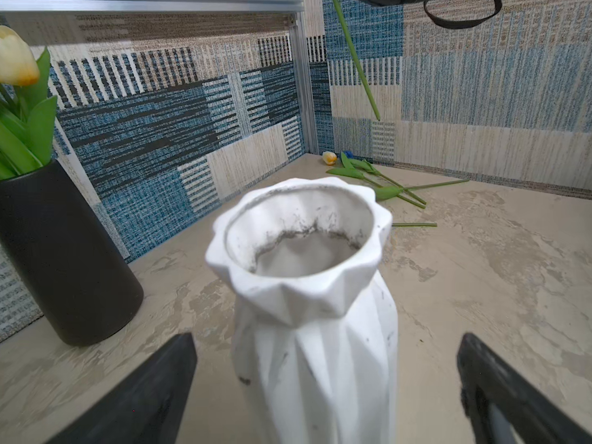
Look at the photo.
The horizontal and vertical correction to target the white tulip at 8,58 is 275 mm left and 80 mm up.
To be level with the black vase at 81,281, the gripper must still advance 188 mm.
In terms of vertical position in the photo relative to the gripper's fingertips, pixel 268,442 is further down.
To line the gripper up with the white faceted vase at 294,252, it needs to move 14 mm left.
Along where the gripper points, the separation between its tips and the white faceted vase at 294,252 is 53 mm.
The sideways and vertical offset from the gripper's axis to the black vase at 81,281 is 286 mm left and 146 mm down.
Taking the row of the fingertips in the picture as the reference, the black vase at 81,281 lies above it.
